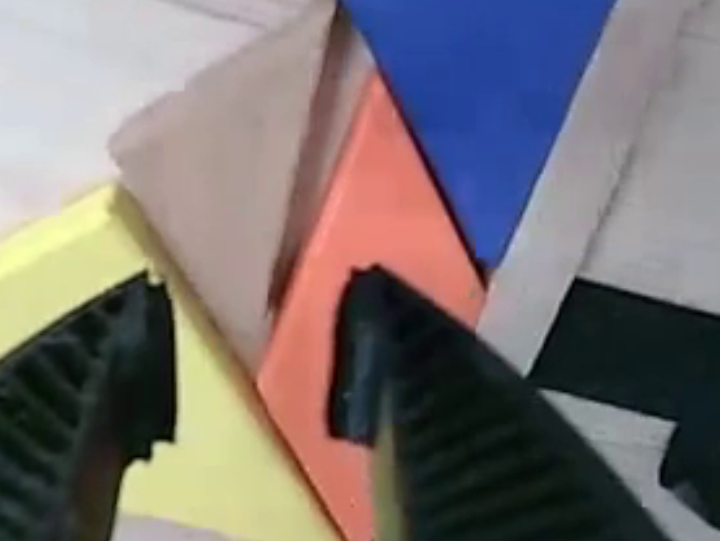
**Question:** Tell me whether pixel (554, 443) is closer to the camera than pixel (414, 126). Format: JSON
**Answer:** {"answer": true}

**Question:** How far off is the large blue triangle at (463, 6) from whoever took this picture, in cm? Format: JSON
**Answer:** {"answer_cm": 14.4}

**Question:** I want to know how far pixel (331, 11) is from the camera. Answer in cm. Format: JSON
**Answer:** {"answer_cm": 14.9}

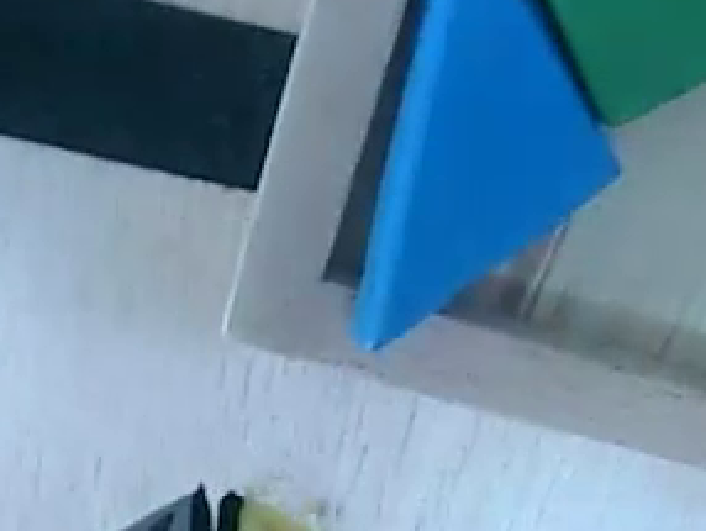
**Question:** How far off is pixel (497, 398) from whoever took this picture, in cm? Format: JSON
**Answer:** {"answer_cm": 13.7}

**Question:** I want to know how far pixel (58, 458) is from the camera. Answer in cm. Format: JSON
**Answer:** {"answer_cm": 14.4}

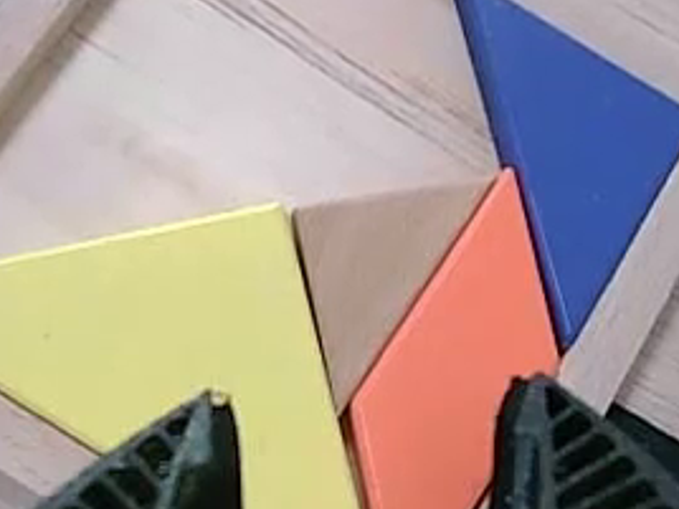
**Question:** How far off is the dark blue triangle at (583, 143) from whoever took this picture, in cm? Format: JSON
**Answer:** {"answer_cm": 19.8}

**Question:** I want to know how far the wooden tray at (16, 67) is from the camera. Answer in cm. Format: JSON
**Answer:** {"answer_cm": 19.1}

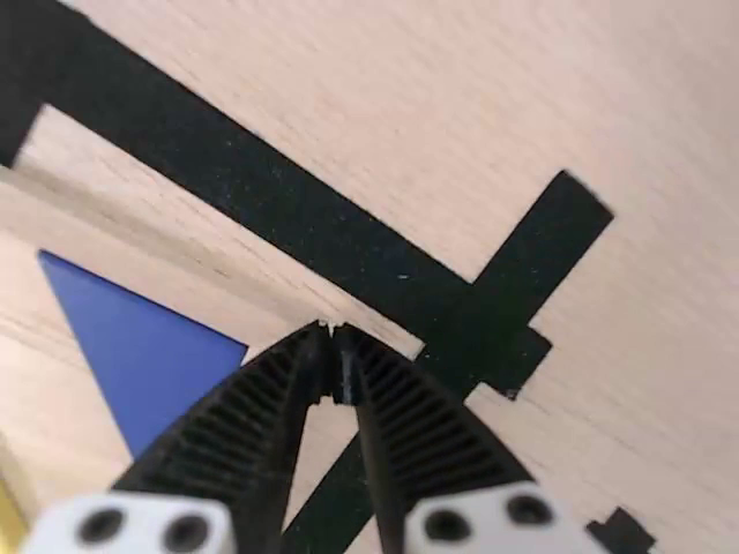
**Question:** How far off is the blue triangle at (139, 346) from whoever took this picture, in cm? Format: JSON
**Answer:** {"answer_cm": 12.3}

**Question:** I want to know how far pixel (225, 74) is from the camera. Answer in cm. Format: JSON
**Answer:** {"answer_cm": 11.2}

